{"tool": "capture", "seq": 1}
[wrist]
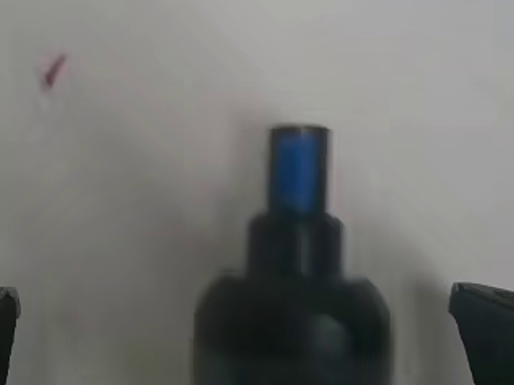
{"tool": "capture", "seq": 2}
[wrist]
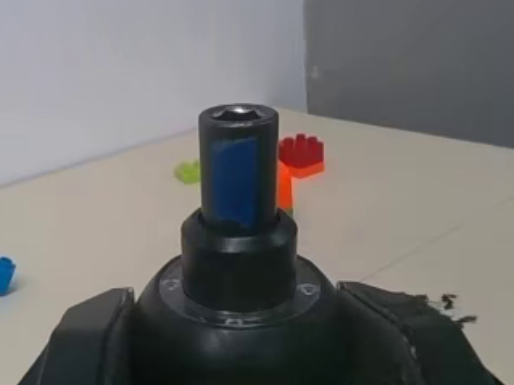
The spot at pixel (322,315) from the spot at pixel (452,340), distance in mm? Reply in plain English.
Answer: The 3D distance between the spot at pixel (322,315) and the spot at pixel (452,340) comes to 18 millimeters.
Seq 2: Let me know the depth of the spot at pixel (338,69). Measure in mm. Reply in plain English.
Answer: From where the picture was taken, the spot at pixel (338,69) is about 878 millimeters away.
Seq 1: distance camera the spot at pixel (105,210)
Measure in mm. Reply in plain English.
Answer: The depth of the spot at pixel (105,210) is 126 millimeters.
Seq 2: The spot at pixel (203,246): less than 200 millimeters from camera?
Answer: yes
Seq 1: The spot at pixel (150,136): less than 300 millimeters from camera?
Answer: yes
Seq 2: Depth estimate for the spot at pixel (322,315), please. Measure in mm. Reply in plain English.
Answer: The depth of the spot at pixel (322,315) is 86 millimeters.
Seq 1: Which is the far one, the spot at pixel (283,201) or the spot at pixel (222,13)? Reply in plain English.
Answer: Between the spot at pixel (283,201) and the spot at pixel (222,13), the greater distance from the camera belongs to the spot at pixel (222,13).
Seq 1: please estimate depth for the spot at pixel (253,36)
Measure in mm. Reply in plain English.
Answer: The spot at pixel (253,36) sits 124 millimeters from the camera.
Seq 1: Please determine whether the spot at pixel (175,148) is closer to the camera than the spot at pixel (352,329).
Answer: no
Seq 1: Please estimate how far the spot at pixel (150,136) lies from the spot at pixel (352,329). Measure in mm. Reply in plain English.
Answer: The real-world distance between the spot at pixel (150,136) and the spot at pixel (352,329) is approximately 55 millimeters.
